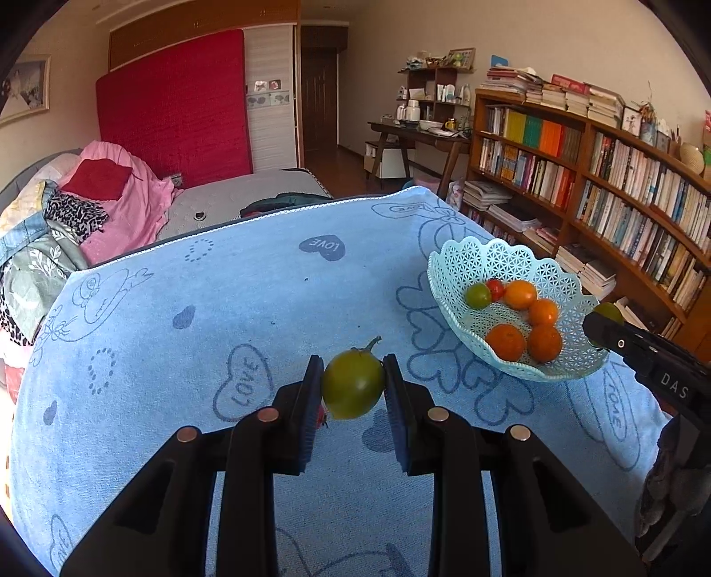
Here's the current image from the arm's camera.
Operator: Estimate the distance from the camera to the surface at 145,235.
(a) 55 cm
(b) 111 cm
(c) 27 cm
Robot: b
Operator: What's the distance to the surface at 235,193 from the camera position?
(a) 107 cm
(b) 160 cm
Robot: b
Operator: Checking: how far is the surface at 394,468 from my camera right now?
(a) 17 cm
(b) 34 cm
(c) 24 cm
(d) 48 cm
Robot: a
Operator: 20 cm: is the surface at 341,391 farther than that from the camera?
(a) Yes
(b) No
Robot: b
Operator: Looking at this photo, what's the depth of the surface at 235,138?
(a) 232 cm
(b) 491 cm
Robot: a
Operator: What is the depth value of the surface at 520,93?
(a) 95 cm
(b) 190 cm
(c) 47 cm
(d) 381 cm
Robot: a
